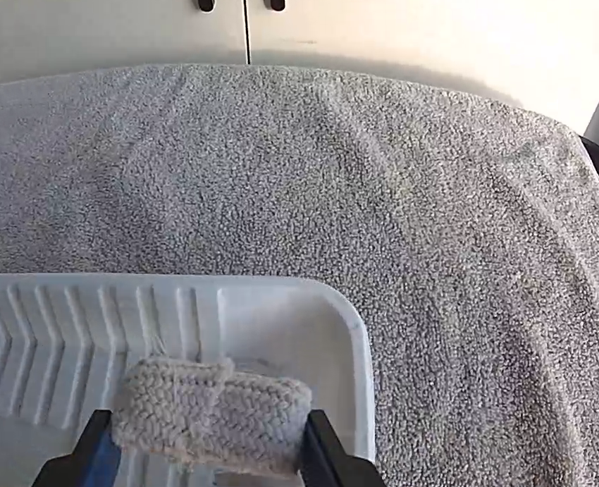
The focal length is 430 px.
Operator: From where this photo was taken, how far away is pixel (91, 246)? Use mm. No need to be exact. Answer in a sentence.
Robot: The depth is 195 millimetres.
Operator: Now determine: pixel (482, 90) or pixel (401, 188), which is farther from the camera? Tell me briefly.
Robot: Looks like pixel (482, 90).
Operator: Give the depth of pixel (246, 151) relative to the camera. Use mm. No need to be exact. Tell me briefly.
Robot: Roughly 242 millimetres.
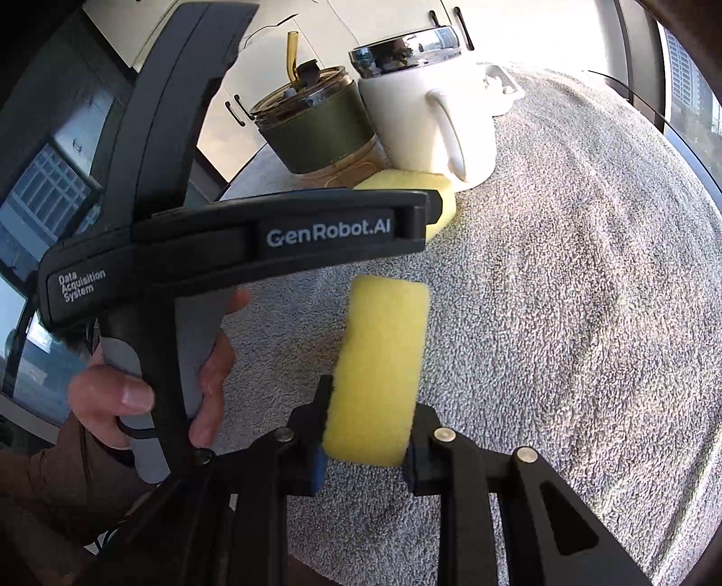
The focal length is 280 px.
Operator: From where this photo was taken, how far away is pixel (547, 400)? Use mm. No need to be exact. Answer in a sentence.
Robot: The depth is 92 millimetres.
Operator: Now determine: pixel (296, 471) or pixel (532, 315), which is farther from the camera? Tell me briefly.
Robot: Looks like pixel (532, 315).
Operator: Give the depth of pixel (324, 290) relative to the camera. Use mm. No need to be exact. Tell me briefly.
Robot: Roughly 176 millimetres.
